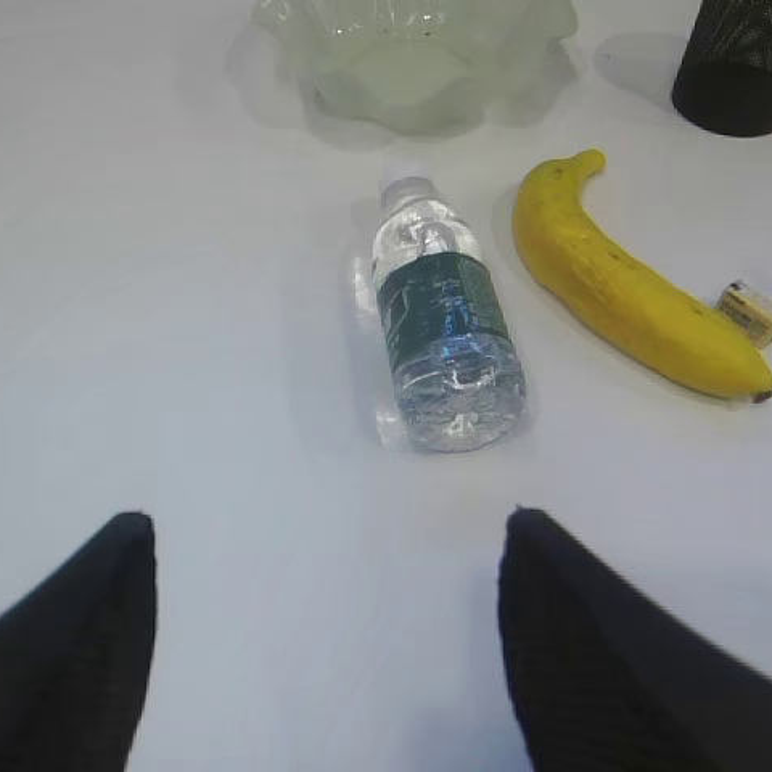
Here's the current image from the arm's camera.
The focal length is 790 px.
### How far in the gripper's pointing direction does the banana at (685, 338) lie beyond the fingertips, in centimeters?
26.3 centimetres

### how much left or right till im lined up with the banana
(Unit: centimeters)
right: 17.6 centimetres

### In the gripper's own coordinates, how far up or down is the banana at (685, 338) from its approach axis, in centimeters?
down: 5.5 centimetres

